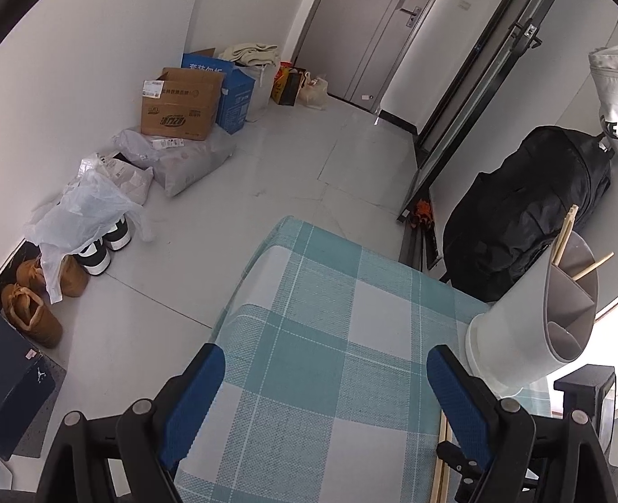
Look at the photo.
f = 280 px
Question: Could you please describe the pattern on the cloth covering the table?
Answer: Teal and white checks

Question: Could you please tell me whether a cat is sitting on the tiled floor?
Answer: No, there isn't.

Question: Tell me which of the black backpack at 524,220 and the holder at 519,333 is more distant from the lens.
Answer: The black backpack

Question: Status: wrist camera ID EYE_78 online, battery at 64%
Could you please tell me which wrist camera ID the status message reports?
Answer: EYE_78

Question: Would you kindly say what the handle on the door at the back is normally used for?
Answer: Opening and closing the door

